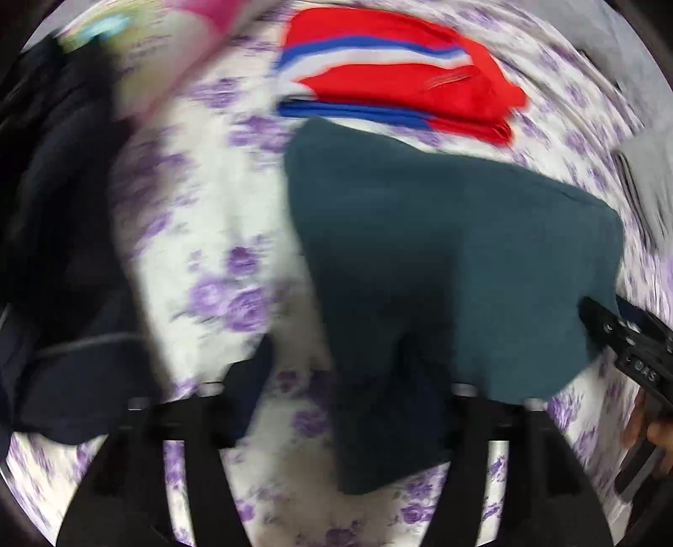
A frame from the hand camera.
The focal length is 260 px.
1. Q: distance between the surface at column 541, row 352 and the surface at column 118, row 264? Report lengths in inches.
Somewhere around 9.5 in.
2. Tell me the distance between the camera and the surface at column 366, row 112. Report lengths in inches.
Roughly 6.4 in from the viewpoint.
3. Measure how far the surface at column 366, row 112 and the surface at column 360, row 286 are from each other. Report lengths in inches.
The distance is about 5.2 in.
